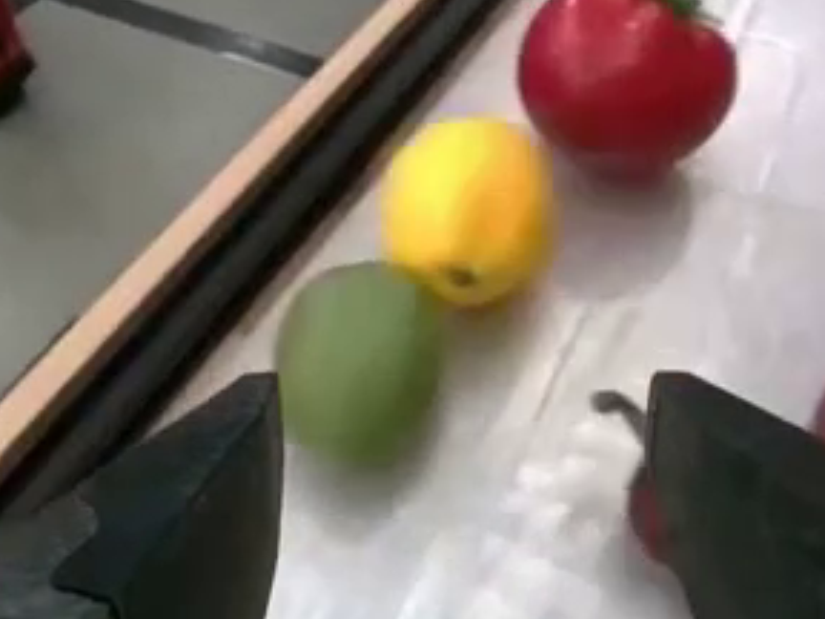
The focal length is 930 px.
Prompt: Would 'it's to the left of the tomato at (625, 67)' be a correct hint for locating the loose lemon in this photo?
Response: yes

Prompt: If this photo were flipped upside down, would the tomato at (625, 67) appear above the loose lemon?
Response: no

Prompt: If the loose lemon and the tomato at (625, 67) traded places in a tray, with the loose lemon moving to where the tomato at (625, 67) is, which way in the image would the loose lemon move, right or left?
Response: right

